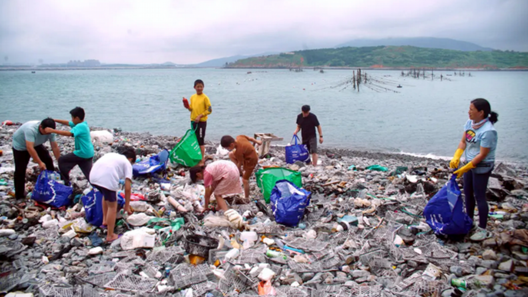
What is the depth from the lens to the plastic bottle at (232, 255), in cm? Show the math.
Edges: (223, 260), (239, 249)
Actual size across the line of sight: about 24.0 cm
Size in pixels = sqrt((239 - 223)^2 + (260 - 249)^2) = 19 px
Focal length: about 360 px
Distance from the camera = focal length * actual size / size in pixels = 360 * 24.0 / 19 = 454.7 cm
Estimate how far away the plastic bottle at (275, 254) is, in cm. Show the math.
Edges: (265, 253), (286, 256)
Actual size across the line of sight: about 26.1 cm
Size in pixels = sqrt((286 - 265)^2 + (256 - 253)^2) = 21 px
Distance from the camera = focal length * actual size / size in pixels = 360 * 26.1 / 21 = 447.4 cm
